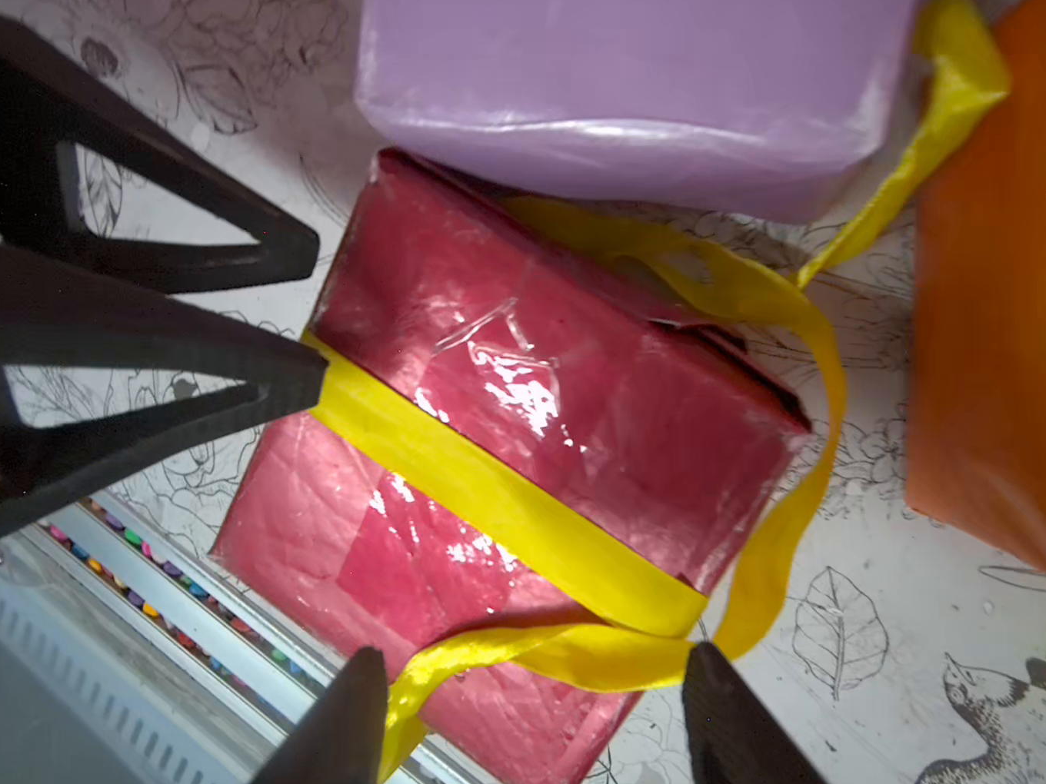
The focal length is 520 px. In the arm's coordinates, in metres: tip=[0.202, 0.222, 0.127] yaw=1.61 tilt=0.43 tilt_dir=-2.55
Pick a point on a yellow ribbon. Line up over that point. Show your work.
Yellow ribbon: pixel (501, 513)
Where the gripper would land: (576, 566)
Error right in the picture ≈ -0.021 m
Error up in the picture ≈ 0.012 m
Picture right, in the arm's axes = (cos(yaw), sin(yaw)) = (cos(1.61), sin(1.61)) = (-0.039, 0.999)
Picture up, in the arm's axes = (-sin(yaw), cos(yaw)) = (-0.999, -0.039)
Move = error right · picture right + error up · picture up = -0.021 · (-0.039, 0.999) + 0.012 · (-0.999, -0.039) = (-0.011, -0.021) m
Target = tip + move = (0.202, 0.222) + (-0.011, -0.021) = (0.191, 0.201) m
Length of the move = √((-0.011)² + (-0.021)²) = 0.024 m
Lined up before moving (within 0.02 m)? 0.024 ≥ 0.02, so no
